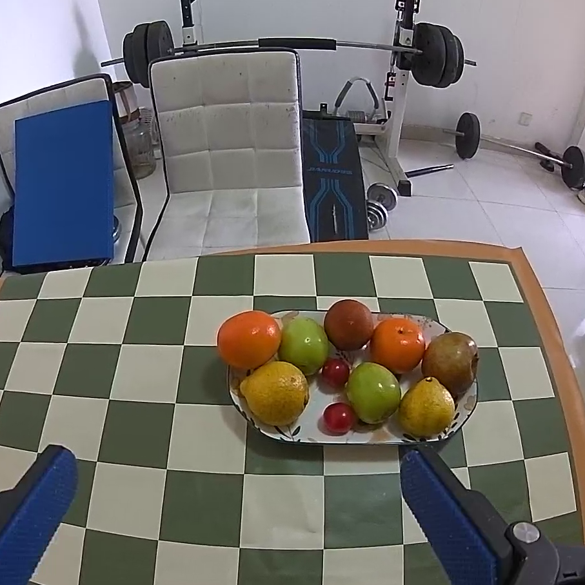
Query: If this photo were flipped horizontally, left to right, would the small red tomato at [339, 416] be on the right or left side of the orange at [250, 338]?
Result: left
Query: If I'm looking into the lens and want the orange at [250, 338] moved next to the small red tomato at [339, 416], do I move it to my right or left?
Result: left
